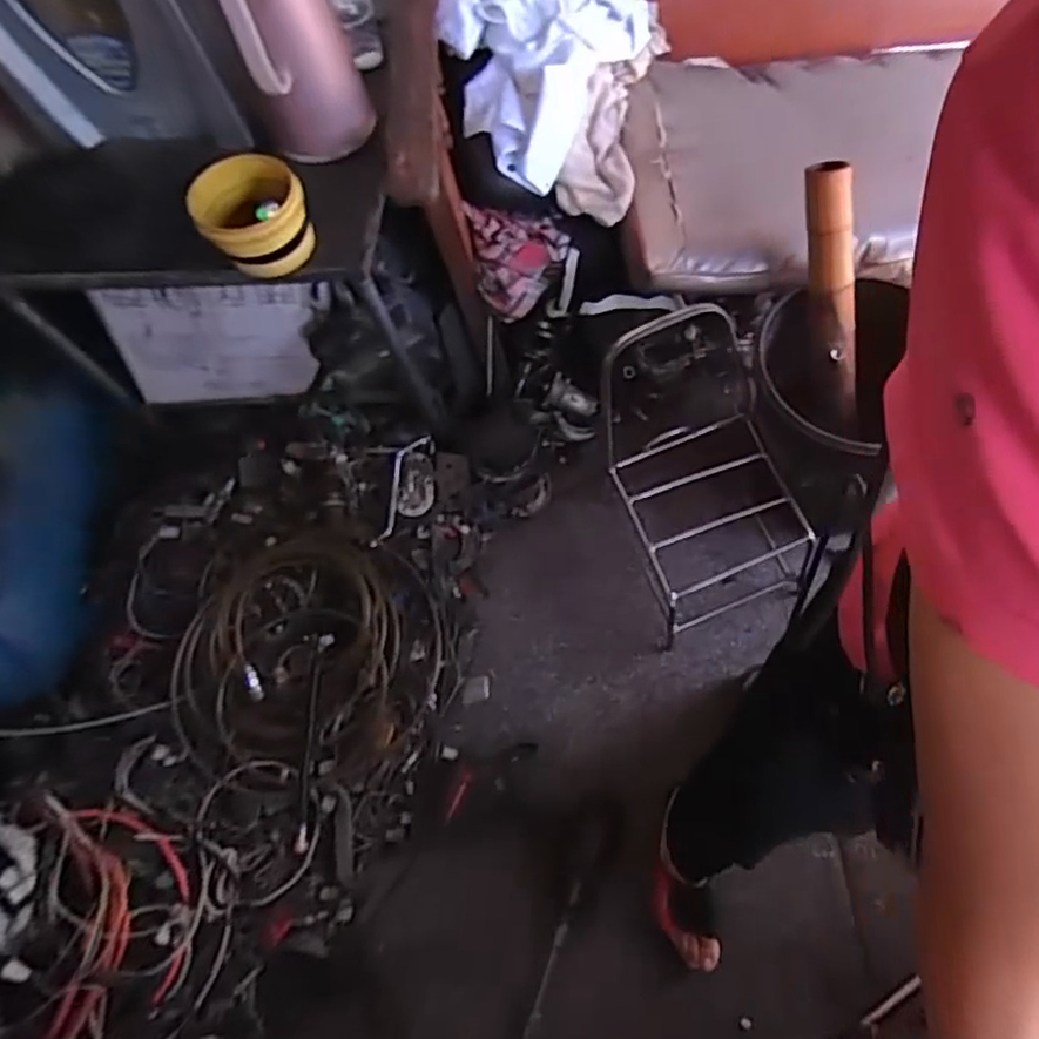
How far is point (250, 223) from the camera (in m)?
0.88
